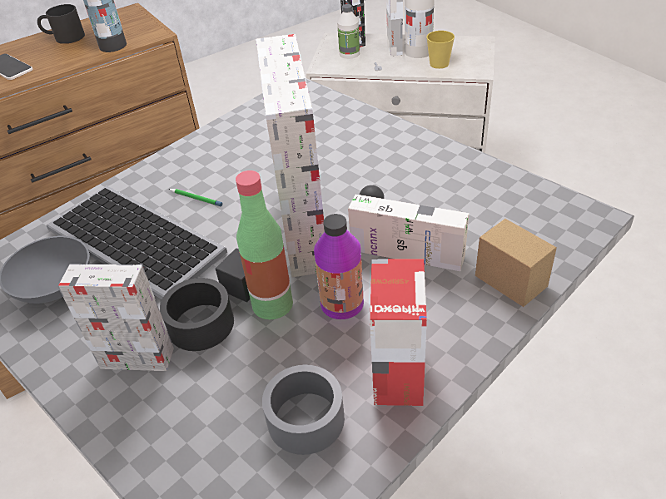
Who is nearer to the camera, the bottle seen at (339, 269) or pixel (3, 78)? Answer in a sentence.
=> That would be the bottle seen at (339, 269).
which is nearer, pixel (106, 311) or pixel (289, 231)
Answer in a sentence.
=> I'd say pixel (106, 311).
What's the straight distance from the bottle seen at (339, 269) over to the box seen at (292, 148)? A rough figure will do. Tell me briefly.
=> Around 17 cm.
